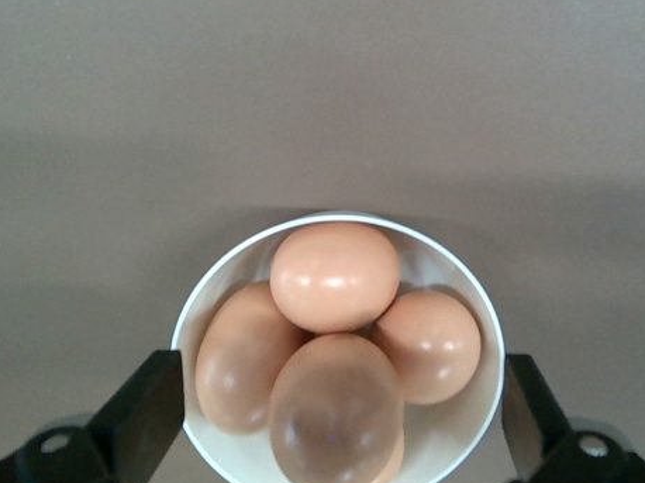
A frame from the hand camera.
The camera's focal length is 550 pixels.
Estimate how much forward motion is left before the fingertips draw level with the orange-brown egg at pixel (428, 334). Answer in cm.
Approximately 2.8 cm.
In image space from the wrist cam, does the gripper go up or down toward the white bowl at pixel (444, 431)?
Go down to aim at the white bowl.
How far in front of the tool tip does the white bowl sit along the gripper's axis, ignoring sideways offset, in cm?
About 3.2 cm along the axis.
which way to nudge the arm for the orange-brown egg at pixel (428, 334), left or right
Confirmed: right.
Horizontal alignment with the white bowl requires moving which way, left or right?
Pretty sure it's right.
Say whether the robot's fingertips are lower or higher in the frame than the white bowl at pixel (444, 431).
The robot's fingertips are higher in the frame.
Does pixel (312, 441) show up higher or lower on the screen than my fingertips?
Pixel (312, 441) is lower in the photo.
